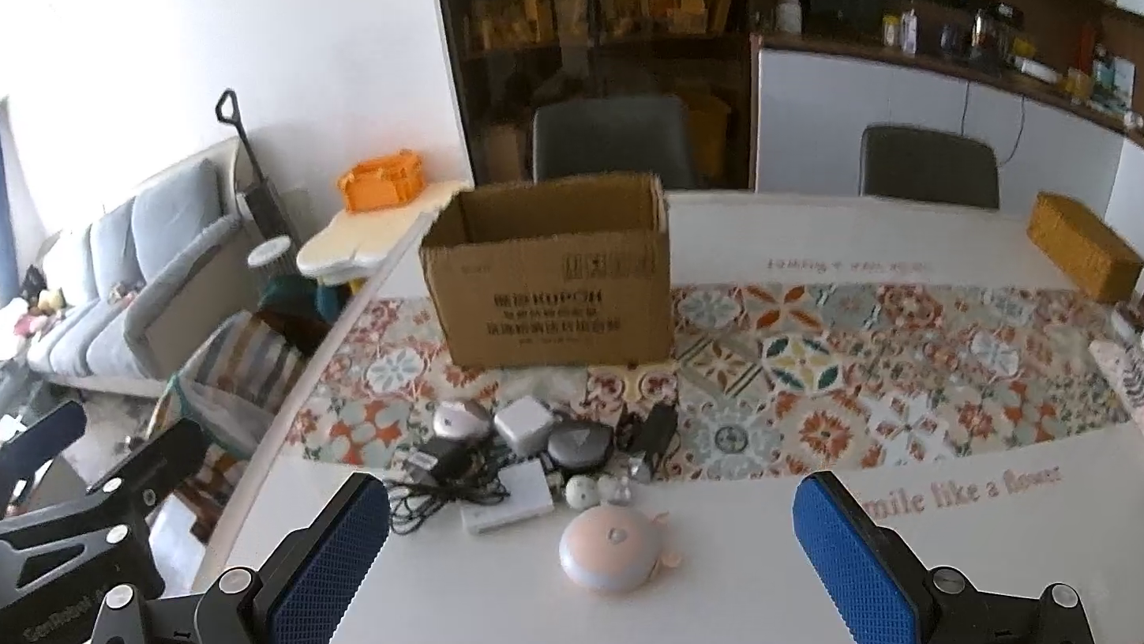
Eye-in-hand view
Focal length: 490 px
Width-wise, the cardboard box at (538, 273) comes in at 23 cm.
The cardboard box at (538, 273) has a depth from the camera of 44 cm.
